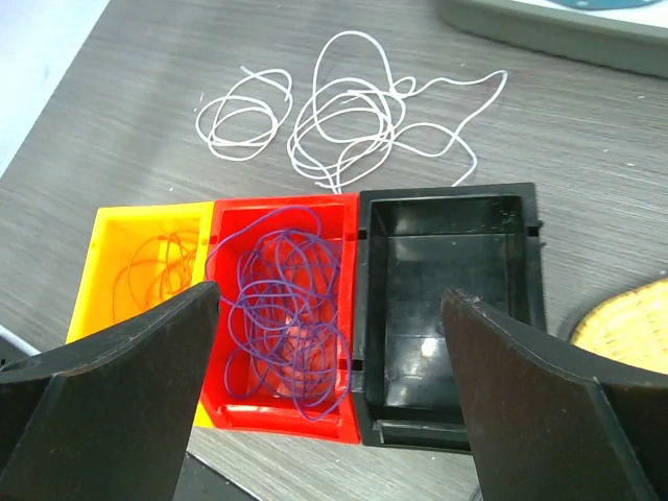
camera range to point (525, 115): 0.37 metres
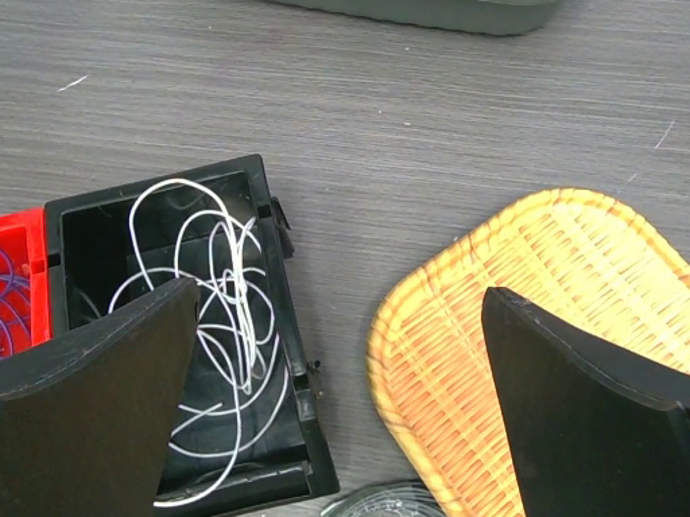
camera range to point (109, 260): 0.32 metres
